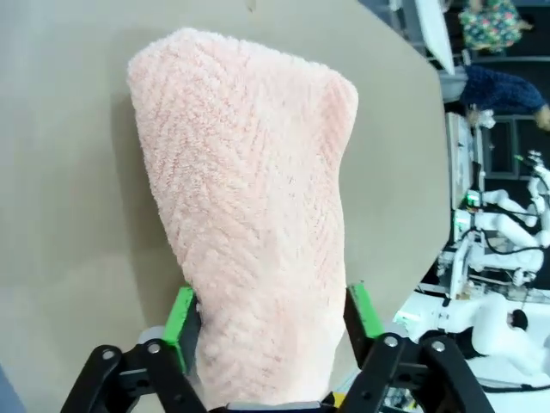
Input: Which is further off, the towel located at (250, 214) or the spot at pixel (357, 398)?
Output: the towel located at (250, 214)
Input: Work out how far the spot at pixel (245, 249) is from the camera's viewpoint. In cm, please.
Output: ~14.3 cm
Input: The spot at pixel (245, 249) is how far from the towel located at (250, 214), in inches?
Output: ~0.6 in
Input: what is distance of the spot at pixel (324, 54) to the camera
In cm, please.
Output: ~35.0 cm
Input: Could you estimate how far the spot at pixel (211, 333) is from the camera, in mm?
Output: ~142 mm
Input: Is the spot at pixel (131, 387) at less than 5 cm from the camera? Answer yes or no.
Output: no
